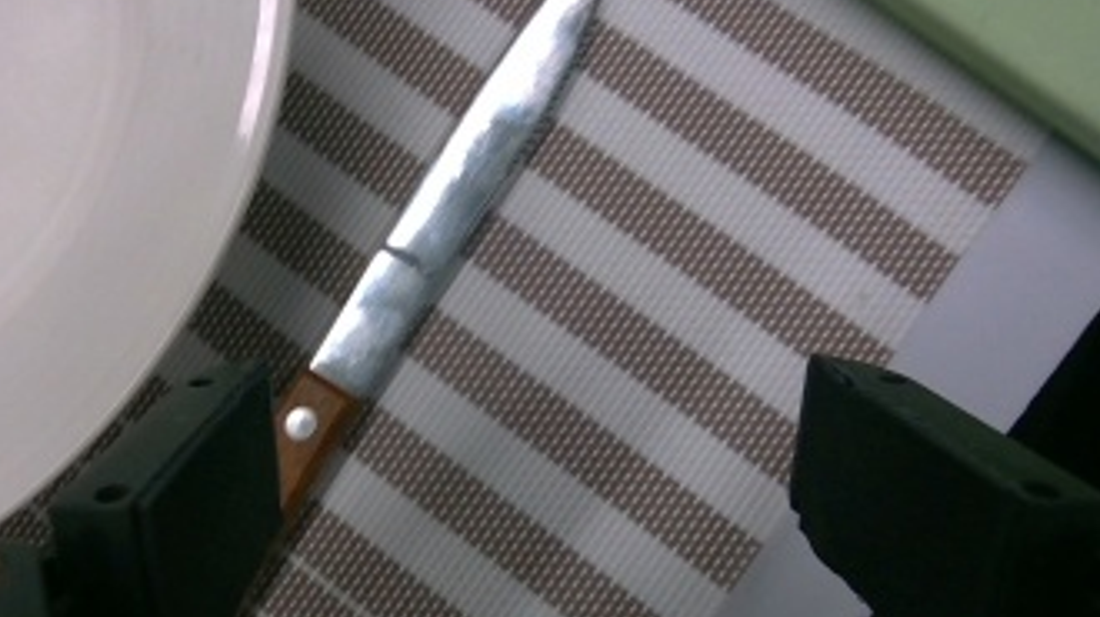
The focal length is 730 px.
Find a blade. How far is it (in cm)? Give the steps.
Pixel: (488, 148)
Edges: (441, 150), (506, 191)
Span in pixels = sqrt((506 - 441)^2 + (191 - 150)^2) = 77 px
Real span ≈ 1.6 cm
Depth = focal length * real span / span in pixels = 730 * 1.6 / 77 = 15.2 cm
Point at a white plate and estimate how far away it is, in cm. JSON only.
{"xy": [31, 88], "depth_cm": 15.8}
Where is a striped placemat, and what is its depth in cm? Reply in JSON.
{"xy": [771, 175], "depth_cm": 15.0}
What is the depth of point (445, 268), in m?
0.151
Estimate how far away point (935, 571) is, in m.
0.072
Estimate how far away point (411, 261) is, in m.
0.151
